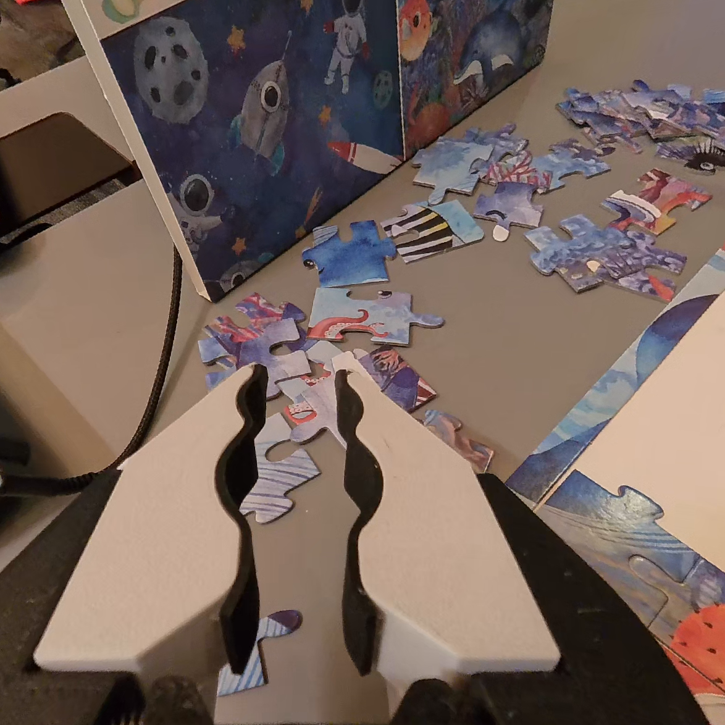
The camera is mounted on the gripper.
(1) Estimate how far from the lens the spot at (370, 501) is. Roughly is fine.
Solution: Around 10 centimetres.
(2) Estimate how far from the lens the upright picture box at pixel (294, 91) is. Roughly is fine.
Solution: Around 24 centimetres.
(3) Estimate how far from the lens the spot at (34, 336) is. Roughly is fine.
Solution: Around 23 centimetres.
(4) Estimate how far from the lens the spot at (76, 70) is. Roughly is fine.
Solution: Around 40 centimetres.
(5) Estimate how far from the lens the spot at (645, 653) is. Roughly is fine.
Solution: Around 6 centimetres.
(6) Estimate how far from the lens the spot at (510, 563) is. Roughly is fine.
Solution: Around 8 centimetres.
